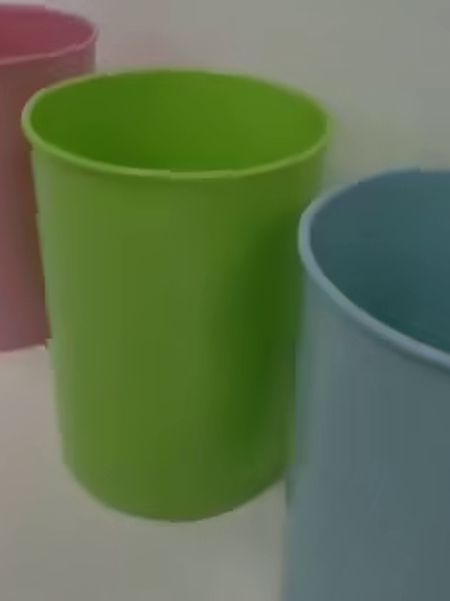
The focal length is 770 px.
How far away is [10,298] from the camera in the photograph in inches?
22.28

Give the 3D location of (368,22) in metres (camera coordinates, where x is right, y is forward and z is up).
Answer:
(0.087, 0.447, 0.168)

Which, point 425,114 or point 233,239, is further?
point 425,114

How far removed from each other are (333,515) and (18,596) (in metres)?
0.199

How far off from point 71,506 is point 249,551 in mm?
109

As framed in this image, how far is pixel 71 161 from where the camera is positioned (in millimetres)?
353

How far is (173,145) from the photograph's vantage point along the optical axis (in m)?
0.488

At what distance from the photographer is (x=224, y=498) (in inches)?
18.23

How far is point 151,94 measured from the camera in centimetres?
47.4

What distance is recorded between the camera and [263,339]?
0.409m

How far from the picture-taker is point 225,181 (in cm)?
34.5

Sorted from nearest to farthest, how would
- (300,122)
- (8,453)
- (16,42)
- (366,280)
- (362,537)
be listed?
(362,537), (366,280), (300,122), (8,453), (16,42)

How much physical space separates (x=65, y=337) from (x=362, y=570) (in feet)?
0.676

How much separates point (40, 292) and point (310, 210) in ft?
1.032

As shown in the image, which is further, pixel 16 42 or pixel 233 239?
pixel 16 42

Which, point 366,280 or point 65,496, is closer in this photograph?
point 366,280

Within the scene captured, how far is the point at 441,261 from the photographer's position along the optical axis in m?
0.373

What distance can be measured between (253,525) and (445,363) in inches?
10.31

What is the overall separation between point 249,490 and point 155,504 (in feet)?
0.185

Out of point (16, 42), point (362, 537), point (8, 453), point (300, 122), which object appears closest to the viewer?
point (362, 537)

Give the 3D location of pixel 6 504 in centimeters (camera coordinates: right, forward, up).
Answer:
(-12.8, 47.3, -11.9)

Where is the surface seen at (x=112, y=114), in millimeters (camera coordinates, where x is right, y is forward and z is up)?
(-69, 468, 115)

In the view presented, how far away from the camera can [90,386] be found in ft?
1.422
